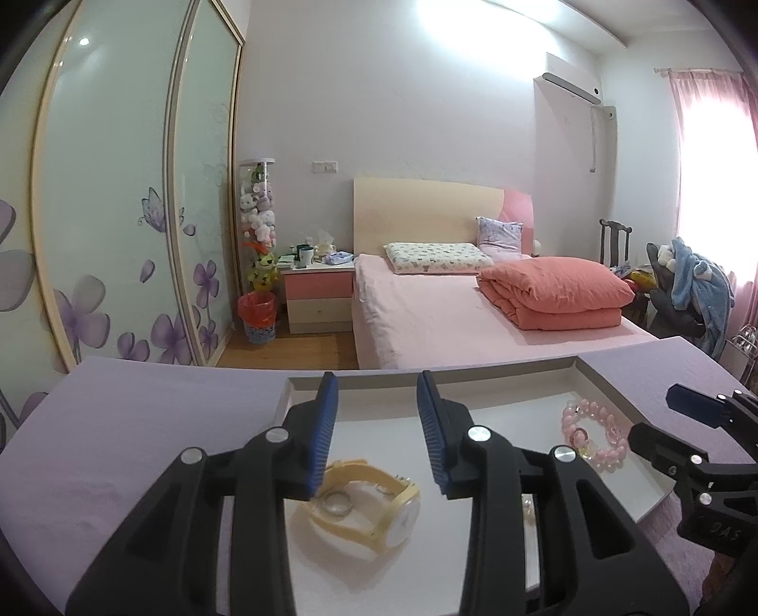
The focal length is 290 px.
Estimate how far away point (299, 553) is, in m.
0.127
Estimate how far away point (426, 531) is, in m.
0.147
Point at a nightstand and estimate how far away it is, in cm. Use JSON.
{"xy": [317, 292], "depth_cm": 181.0}
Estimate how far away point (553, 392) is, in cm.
27.3
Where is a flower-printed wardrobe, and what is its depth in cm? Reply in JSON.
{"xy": [143, 206], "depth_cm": 83.1}
